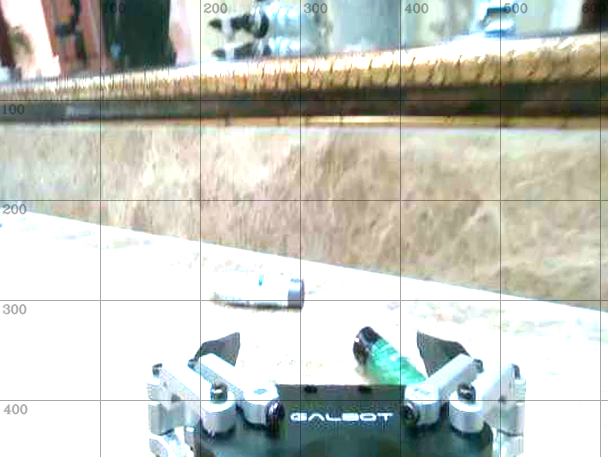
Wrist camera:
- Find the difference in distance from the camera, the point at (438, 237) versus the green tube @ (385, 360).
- 3.7 inches.
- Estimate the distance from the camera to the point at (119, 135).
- 21.0 inches.
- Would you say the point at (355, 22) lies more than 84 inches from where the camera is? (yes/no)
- No.
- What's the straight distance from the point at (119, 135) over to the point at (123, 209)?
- 3.5 inches.
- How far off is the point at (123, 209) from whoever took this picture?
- 22.5 inches.
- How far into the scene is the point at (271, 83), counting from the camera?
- 15.4 inches.
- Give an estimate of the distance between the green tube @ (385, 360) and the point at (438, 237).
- 5.4 inches.
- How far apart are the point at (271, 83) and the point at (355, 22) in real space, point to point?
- 32.2 inches.
